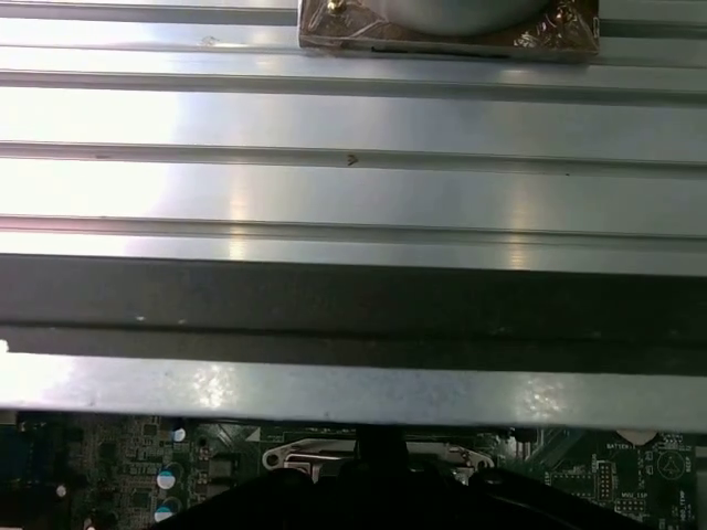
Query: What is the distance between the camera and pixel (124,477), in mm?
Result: It's roughly 194 millimetres from the lens.
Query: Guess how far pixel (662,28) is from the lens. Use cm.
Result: Approximately 24.4 centimetres.
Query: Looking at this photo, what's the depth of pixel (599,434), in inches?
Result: Depth: 7.7 inches.
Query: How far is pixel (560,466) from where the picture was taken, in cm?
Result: Close to 19.5 centimetres.
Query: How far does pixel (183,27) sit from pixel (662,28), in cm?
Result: ~26.8 centimetres
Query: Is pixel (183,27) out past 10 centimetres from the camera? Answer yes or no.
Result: yes
